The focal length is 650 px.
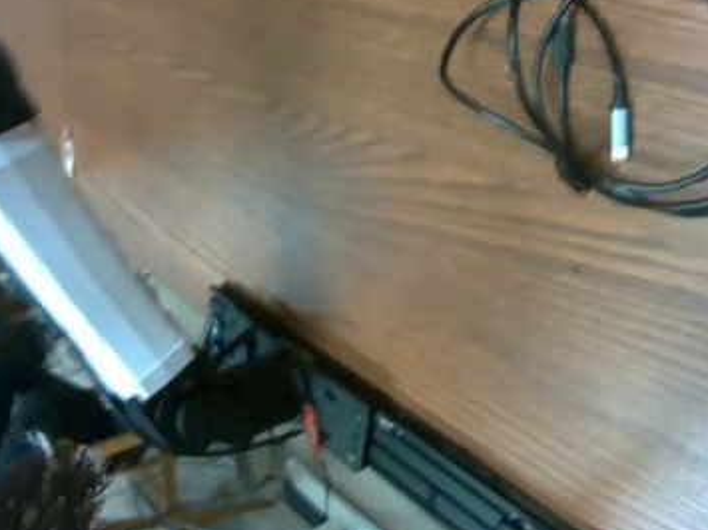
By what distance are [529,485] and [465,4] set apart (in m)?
0.327

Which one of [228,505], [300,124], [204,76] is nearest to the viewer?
[300,124]

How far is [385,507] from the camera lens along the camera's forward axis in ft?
6.306

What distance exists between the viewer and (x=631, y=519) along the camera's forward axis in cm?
38.7

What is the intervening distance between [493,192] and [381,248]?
0.388 ft

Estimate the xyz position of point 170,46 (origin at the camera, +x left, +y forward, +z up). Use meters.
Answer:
(0.190, 0.692, 0.229)

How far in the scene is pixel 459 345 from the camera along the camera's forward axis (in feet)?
1.526

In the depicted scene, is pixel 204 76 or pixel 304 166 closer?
pixel 304 166

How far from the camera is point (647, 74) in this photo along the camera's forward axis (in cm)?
32.8

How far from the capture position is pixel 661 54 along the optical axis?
0.320 meters

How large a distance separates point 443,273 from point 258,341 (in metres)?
0.228

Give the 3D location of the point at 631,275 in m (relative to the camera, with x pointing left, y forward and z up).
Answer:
(-0.159, 0.356, -0.006)

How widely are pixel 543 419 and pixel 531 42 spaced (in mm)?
242

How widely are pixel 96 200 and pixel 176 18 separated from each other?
336mm

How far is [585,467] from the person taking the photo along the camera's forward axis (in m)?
0.405

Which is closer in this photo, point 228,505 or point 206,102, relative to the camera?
point 206,102

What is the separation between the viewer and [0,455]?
6.108 feet

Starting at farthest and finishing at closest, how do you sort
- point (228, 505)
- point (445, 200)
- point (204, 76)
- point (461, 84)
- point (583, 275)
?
point (228, 505) > point (204, 76) > point (445, 200) > point (461, 84) > point (583, 275)

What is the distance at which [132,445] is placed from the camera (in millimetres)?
2107

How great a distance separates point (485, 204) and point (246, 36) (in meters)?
0.298

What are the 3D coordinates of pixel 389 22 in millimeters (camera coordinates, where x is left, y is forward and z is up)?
(-26, 456, 173)

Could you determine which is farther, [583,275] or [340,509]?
[340,509]

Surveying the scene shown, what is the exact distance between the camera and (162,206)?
770mm
